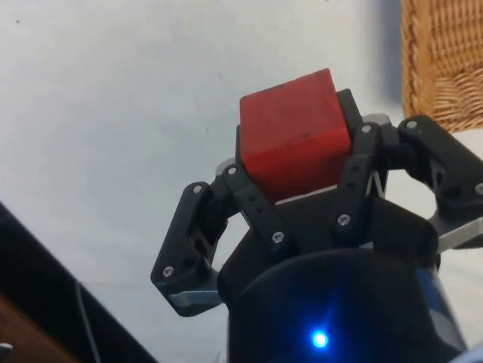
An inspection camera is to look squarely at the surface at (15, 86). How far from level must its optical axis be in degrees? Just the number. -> 90
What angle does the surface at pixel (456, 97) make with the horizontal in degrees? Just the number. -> 68
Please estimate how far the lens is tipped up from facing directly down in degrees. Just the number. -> 44
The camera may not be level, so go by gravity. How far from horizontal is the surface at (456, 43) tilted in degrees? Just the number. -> 2
